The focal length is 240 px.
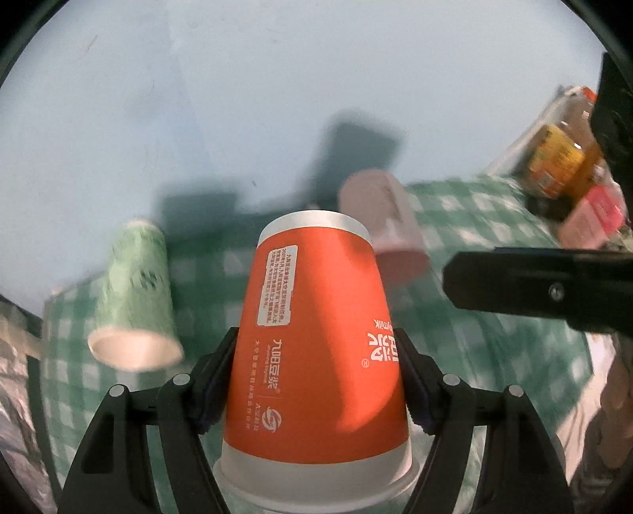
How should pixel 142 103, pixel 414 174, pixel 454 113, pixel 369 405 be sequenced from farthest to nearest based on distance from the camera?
pixel 414 174 → pixel 454 113 → pixel 142 103 → pixel 369 405

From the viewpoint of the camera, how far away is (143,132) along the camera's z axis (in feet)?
0.416

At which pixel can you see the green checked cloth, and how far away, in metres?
[475,245], 0.228 metres

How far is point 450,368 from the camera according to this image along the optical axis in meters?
0.168

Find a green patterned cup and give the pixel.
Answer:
[137,301]

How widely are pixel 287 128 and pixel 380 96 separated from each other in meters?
0.085

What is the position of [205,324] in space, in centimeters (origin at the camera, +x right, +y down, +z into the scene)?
(-9.2, 4.9, 18.9)

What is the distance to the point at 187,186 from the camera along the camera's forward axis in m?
0.186

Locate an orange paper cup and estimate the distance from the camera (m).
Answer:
(317, 356), 0.071 m

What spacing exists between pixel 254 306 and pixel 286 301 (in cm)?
1.5

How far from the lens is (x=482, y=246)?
0.745 feet

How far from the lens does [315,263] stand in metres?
0.091

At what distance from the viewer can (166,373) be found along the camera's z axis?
0.165 metres

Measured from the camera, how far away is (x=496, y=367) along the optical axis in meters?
0.163

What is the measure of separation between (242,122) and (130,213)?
0.451 ft

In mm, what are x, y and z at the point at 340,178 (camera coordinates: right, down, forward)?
(26, -91, 237)

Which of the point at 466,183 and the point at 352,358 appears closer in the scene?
the point at 352,358

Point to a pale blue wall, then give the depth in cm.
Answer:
(277, 99), 14.8 cm

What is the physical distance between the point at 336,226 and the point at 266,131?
0.400 ft

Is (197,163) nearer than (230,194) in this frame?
Yes

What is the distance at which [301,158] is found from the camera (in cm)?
20.4
